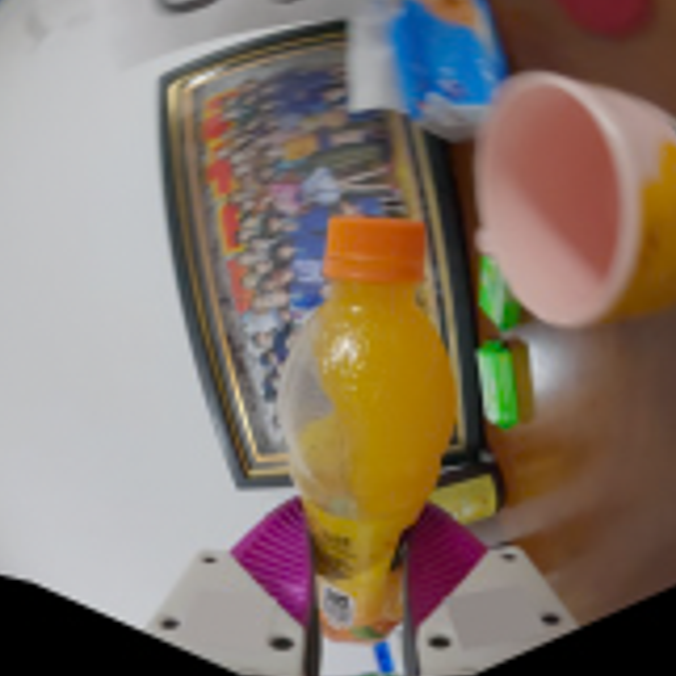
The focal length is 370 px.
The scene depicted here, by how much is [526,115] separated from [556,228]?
56 millimetres

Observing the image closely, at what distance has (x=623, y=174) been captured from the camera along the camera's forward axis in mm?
67

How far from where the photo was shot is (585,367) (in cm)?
22.5

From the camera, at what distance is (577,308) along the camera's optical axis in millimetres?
110

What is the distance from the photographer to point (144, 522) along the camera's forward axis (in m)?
0.59

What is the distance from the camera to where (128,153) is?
452 millimetres

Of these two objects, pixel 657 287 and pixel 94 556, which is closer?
pixel 657 287

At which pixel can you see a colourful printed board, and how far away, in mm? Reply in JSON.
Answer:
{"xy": [258, 182], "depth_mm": 417}

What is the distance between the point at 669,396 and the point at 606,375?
0.204 ft

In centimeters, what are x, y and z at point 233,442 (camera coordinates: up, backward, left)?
(-14.2, -47.5, 14.5)

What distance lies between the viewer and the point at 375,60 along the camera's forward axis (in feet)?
0.76

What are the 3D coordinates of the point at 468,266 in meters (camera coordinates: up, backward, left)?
(0.086, -0.412, -0.153)

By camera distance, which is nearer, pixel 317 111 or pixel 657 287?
pixel 657 287

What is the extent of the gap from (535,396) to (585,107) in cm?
29.1

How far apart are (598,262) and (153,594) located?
1009mm

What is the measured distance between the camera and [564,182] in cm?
13.5

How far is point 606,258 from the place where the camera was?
12.9 cm

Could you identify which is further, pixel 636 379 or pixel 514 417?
pixel 514 417
